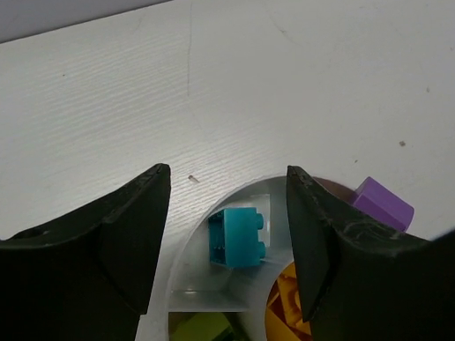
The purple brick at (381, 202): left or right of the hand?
right
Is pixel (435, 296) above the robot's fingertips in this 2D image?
no
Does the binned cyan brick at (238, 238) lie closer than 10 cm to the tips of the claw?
yes
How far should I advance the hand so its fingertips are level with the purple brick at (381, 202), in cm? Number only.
1.2
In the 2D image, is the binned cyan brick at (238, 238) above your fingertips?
no
